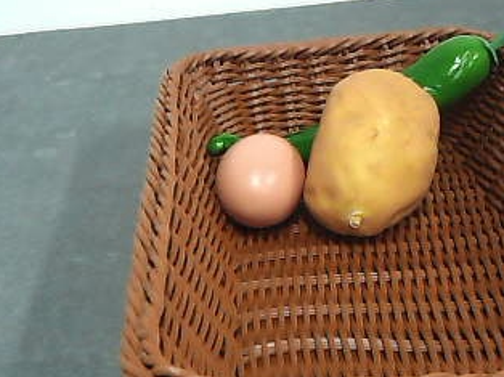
What's the z-distance of the pale pinkish egg from the camera? I need it in mm. Reply in plain English.
The depth is 337 mm.
The pale pinkish egg width? I need it in mm. Reply in plain English.
Best guess: 42 mm.
How far does the wicker basket lie from the point of view of this shot? I need it in mm. Reply in plain English.
Roughly 271 mm from the viewpoint.
How do the orange-brown potato and the green pepper compare, which is closer to the camera? Reply in plain English.
Going with the orange-brown potato.
